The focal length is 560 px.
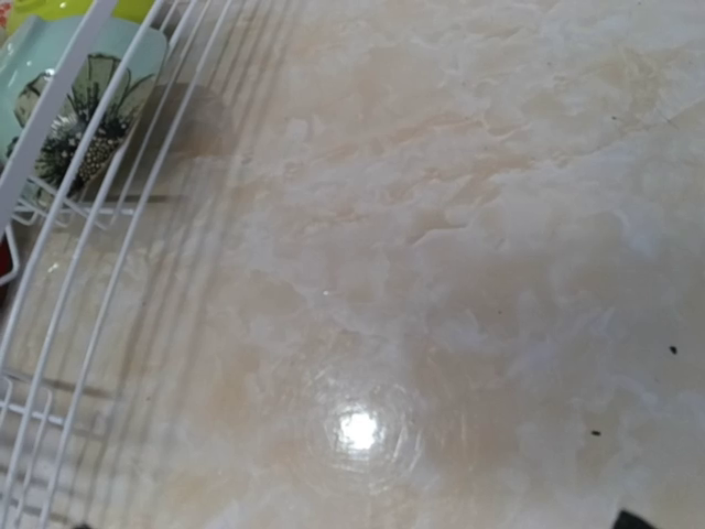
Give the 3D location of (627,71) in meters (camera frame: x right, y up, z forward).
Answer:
(0.147, 0.102, 0.269)

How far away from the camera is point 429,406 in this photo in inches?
8.87

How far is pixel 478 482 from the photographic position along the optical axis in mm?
208

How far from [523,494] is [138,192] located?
0.841 ft

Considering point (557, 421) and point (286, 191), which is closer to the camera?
point (557, 421)

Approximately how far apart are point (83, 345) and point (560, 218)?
24.8cm

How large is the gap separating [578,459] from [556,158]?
0.454ft

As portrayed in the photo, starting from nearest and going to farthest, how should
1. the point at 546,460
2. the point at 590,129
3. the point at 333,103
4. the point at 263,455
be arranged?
the point at 546,460
the point at 263,455
the point at 590,129
the point at 333,103

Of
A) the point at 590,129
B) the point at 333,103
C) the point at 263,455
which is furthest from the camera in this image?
the point at 333,103

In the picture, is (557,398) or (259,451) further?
(259,451)

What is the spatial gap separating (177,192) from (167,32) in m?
0.144

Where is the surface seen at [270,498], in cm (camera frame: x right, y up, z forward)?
(-3.2, -9.8, 22.5)

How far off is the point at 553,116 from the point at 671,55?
0.080m

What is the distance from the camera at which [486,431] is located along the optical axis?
215 mm

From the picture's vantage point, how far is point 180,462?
24.1cm

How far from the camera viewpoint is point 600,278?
0.229 meters

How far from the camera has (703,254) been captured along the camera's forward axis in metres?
0.221

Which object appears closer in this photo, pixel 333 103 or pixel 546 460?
pixel 546 460

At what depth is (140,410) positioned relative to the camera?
0.257 metres

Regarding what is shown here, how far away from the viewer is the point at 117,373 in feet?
0.881

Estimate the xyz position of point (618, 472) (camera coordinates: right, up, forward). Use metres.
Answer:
(0.104, -0.079, 0.196)

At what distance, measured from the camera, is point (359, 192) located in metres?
0.277
